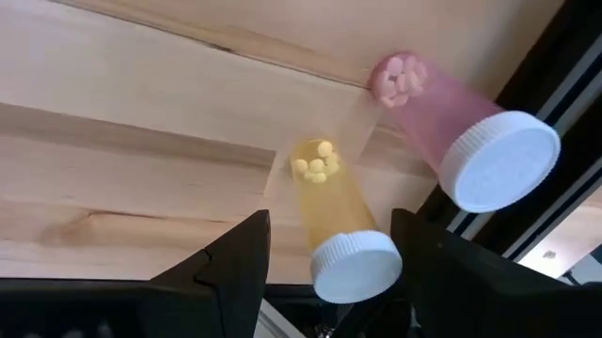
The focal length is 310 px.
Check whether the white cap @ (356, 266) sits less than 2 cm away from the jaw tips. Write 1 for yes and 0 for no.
0
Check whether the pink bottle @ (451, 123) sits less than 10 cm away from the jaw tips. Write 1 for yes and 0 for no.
1
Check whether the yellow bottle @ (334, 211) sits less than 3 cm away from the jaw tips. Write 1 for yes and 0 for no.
1
